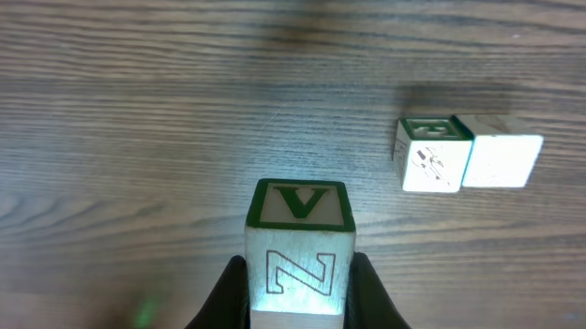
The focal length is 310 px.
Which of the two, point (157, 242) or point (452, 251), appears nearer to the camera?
point (452, 251)

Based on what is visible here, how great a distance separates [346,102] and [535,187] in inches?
5.19

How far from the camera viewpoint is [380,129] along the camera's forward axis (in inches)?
6.98

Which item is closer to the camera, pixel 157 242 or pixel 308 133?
pixel 308 133

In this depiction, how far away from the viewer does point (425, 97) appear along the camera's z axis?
0.17 metres

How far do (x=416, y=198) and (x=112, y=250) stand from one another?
0.24 meters

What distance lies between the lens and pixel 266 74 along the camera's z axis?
167mm

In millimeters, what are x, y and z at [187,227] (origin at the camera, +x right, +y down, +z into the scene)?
(-80, 48, 231)

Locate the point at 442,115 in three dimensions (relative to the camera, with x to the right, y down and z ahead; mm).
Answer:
(84, -27, 170)

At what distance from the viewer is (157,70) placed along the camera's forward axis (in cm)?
17.2

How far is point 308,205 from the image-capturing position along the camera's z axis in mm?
89

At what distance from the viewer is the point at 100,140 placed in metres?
0.20

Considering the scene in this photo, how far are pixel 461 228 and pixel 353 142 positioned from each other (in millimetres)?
102

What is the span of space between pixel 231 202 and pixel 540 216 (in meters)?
0.21

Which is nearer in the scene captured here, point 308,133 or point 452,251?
point 308,133

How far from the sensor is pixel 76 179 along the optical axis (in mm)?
217

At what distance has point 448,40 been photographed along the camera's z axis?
0.493ft

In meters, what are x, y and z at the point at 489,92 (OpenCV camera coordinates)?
(0.105, -0.038, 0.161)

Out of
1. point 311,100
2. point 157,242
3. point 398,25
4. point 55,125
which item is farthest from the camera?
point 157,242

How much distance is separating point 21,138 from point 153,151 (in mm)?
92

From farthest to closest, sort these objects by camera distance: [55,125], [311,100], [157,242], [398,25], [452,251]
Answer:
[157,242], [452,251], [55,125], [311,100], [398,25]

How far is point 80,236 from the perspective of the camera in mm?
247

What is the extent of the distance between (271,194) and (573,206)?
8.28 inches
